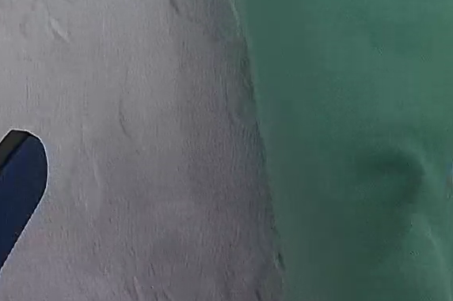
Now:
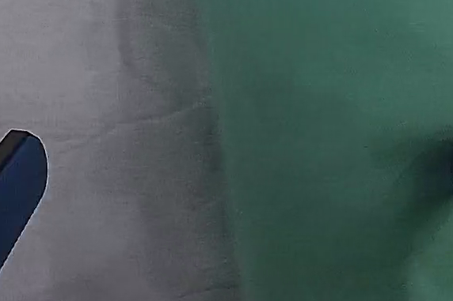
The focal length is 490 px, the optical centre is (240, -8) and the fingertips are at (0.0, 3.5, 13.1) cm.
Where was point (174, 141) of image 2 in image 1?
[216, 70]
